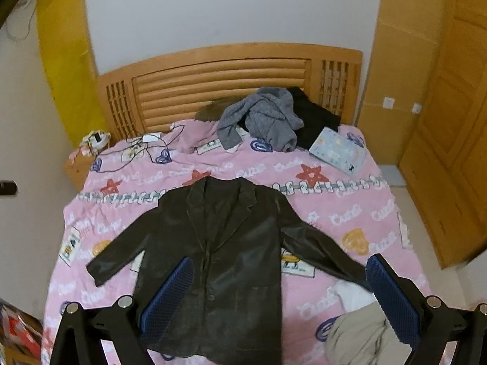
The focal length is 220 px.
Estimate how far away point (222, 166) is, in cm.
110.1
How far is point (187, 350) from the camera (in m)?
0.55
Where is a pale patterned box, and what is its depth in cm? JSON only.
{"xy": [337, 151], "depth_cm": 117.0}
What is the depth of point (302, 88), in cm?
125.3
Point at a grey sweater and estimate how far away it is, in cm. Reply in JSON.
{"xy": [262, 121], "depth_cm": 107.9}
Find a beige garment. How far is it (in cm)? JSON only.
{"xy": [360, 353], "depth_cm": 52.6}
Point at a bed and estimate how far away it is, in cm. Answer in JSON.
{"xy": [374, 209], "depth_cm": 94.5}
